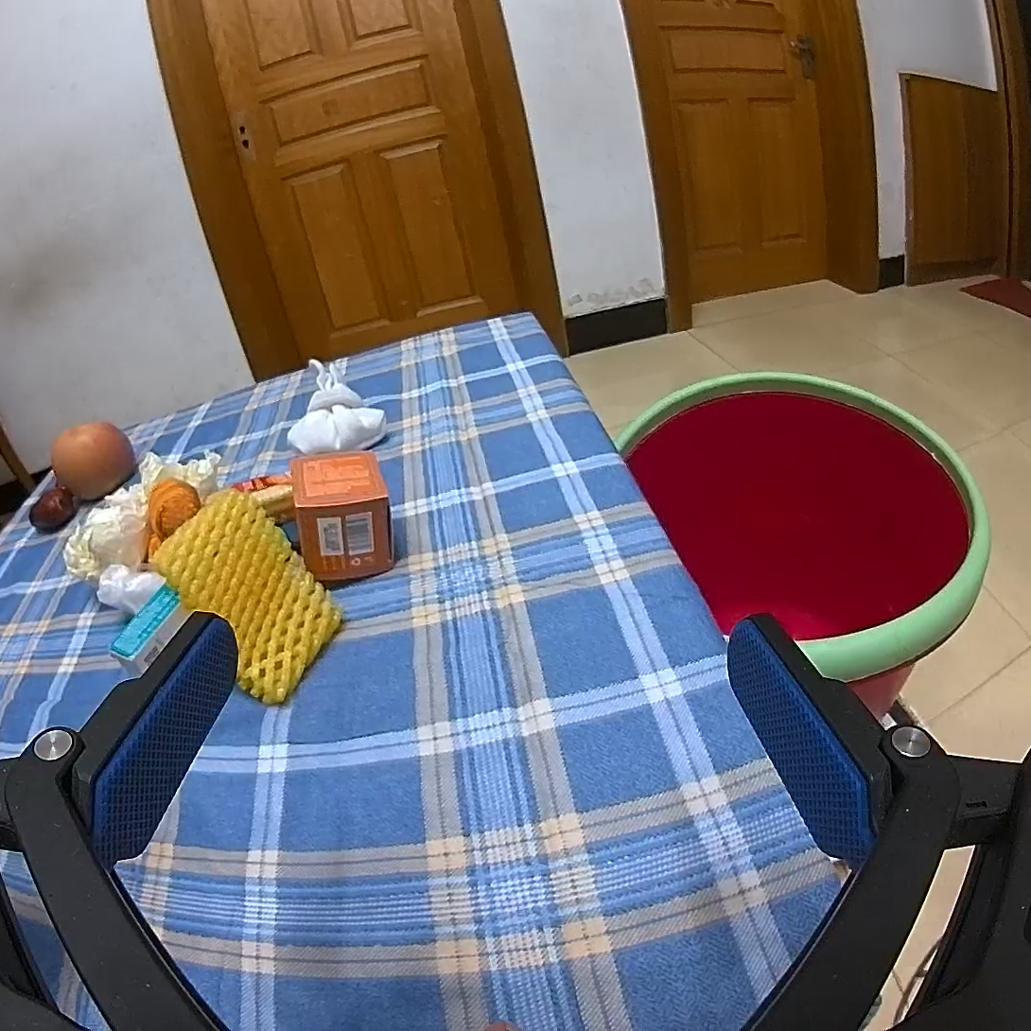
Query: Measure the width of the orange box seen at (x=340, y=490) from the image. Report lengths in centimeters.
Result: roughly 4 centimeters
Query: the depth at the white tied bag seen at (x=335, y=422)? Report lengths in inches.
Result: roughly 15 inches
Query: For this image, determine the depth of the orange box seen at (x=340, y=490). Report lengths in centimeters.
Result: roughly 27 centimeters
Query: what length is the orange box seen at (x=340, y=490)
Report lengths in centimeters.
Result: roughly 6 centimeters
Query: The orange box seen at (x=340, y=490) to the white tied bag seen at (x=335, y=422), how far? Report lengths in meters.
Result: roughly 0.13 meters
